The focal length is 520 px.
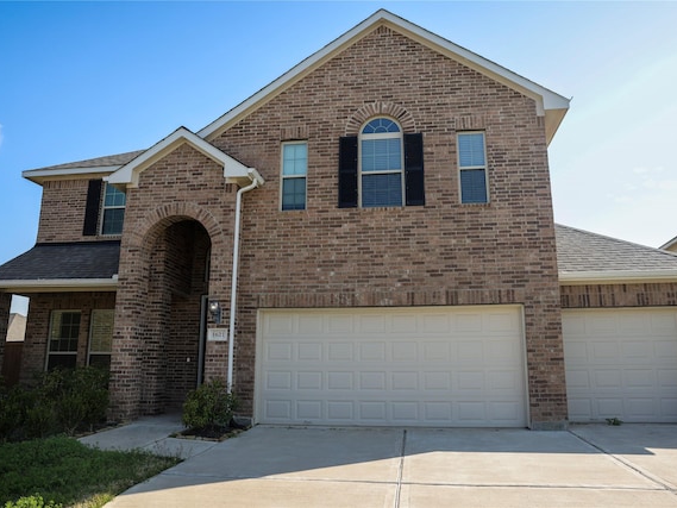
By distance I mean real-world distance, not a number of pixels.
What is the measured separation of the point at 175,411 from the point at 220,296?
3.64 m

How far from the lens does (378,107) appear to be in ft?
36.6

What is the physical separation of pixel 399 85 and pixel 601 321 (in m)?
6.61

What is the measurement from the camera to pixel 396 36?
11548mm

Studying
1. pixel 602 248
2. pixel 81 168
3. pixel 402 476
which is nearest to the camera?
pixel 402 476

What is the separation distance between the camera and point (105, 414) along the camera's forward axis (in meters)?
10.3

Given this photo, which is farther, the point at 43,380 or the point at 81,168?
the point at 81,168

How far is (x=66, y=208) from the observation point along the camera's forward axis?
14.6 meters

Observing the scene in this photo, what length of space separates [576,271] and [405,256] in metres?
3.52

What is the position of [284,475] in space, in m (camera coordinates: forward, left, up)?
(6.53, 0.67, -2.79)

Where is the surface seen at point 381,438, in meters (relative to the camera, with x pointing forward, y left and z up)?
(8.83, -0.74, -3.16)

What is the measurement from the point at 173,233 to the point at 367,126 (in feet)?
16.7

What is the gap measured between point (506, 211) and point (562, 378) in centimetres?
338

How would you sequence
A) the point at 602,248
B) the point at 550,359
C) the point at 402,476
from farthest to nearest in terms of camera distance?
the point at 602,248 → the point at 550,359 → the point at 402,476

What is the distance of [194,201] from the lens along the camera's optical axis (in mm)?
10898

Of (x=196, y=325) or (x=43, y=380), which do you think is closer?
(x=43, y=380)

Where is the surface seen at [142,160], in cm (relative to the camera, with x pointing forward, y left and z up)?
(1110, 419, 201)

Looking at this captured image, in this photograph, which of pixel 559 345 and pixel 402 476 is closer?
pixel 402 476

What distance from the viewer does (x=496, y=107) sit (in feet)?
35.5

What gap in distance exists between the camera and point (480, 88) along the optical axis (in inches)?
432

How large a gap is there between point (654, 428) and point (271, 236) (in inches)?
329

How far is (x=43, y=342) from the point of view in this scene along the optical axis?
13440 millimetres

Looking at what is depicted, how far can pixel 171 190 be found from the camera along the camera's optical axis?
36.3ft
